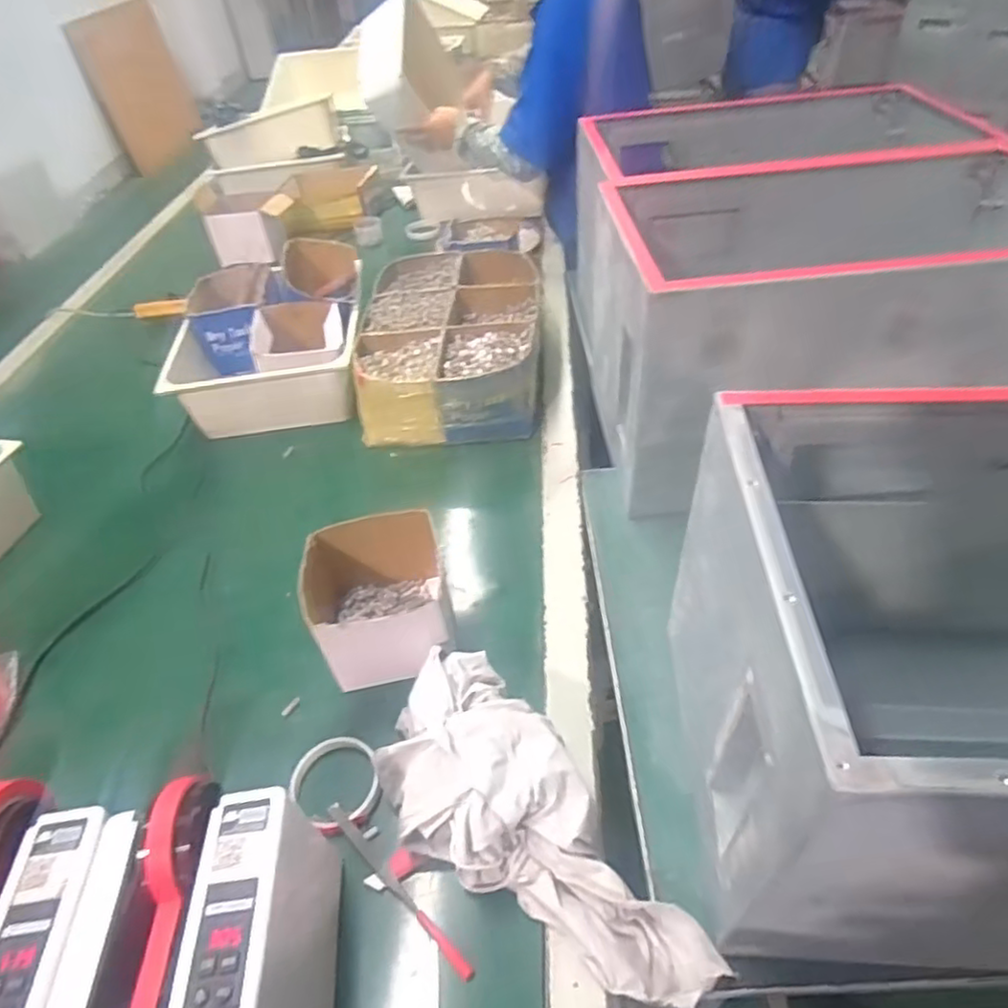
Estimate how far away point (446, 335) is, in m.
1.01
